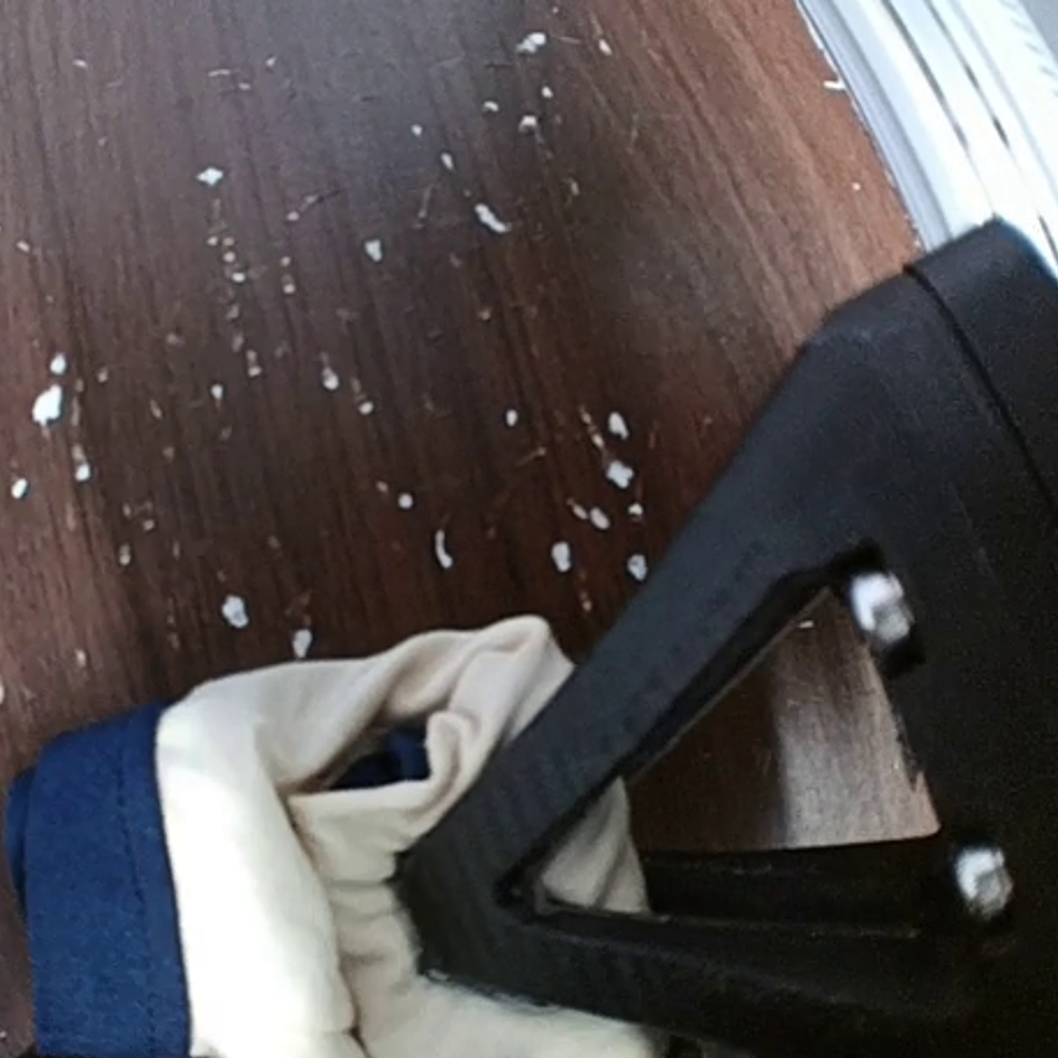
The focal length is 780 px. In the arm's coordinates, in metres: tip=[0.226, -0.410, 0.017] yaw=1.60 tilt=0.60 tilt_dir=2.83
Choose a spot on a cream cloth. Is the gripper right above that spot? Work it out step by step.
Cream cloth: at (306, 989)
Spot straight below the gripper: (436, 983)
Offset right in the image ≈ -0.018 m
Offset up in the image ≈ 0.006 m
Image right, in the arm's axes = (cos(yaw), sin(yaw)) = (cos(1.60), sin(1.60)) = (-0.029, 1.000)
Image up, in the arm's axes = (-sin(yaw), cos(yaw)) = (-1.000, -0.029)
Move = offset right × image right + offset up × image up = -0.018 × (-0.029, 1.000) + 0.006 × (-1.000, -0.029) = (-0.005, -0.018) m
New position = tip + move = (0.226, -0.410) + (-0.005, -0.018) = (0.221, -0.428) m
Length of the move = √((-0.005)² + (-0.018)²) = 0.019 m
Lined up (within 0.02 m)? 0.019 < 0.02, so yes
